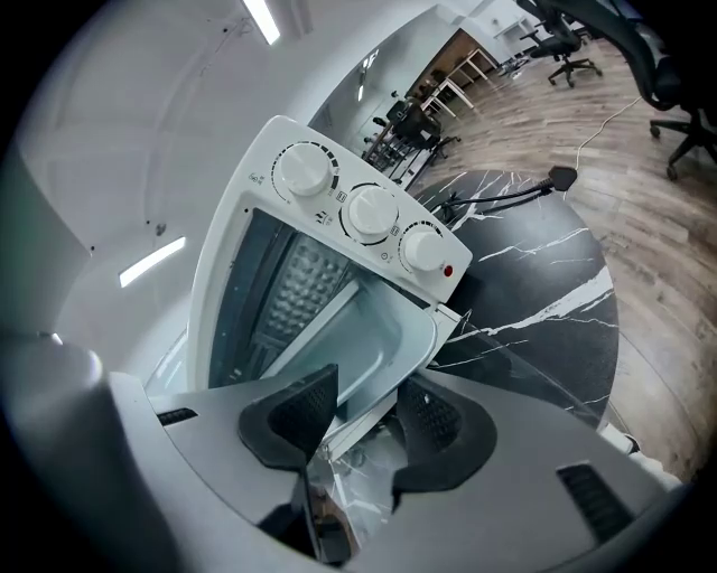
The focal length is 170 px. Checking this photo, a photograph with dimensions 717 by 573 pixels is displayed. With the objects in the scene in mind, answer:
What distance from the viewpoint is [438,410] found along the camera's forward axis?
0.065m

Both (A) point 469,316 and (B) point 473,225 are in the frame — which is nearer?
(A) point 469,316

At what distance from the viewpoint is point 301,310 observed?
1.312 ft

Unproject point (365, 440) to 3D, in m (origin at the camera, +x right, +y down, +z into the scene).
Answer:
(0.000, 0.232, 0.201)

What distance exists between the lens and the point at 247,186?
10.3cm

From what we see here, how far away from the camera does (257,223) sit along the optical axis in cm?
13.7

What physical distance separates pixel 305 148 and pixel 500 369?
237 millimetres

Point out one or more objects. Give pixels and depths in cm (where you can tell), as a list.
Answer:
- dark cable [509, 195]
- white toaster oven [348, 212]: 12.9 cm
- wooden floor [660, 224]

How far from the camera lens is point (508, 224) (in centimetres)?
17.2

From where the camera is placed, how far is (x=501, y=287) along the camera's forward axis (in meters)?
0.155

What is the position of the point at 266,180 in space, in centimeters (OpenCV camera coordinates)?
(-7.6, -8.0, 10.6)

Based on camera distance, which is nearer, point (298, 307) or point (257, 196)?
point (257, 196)

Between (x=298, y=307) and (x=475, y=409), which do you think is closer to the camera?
(x=475, y=409)

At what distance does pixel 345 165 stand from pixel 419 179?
3034 mm

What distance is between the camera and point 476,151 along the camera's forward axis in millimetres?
1422

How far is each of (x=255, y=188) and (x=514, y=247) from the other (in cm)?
26.0

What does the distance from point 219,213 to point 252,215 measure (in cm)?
2.8

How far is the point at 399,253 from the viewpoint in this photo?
0.497 ft
